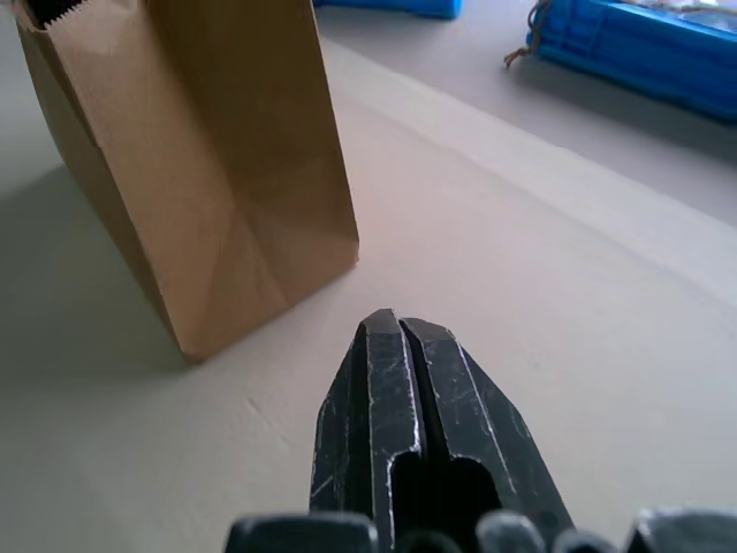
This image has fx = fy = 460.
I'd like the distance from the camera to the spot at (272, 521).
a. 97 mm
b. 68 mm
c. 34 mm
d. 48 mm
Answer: d. 48 mm
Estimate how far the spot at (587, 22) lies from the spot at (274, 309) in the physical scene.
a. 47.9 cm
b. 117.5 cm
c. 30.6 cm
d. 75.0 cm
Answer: c. 30.6 cm
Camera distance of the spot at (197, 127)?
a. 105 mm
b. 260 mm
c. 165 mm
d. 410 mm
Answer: c. 165 mm
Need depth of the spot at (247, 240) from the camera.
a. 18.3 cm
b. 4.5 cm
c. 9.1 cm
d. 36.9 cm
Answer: a. 18.3 cm
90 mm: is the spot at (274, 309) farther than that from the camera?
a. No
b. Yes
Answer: b. Yes
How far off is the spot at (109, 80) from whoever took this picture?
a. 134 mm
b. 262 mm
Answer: a. 134 mm
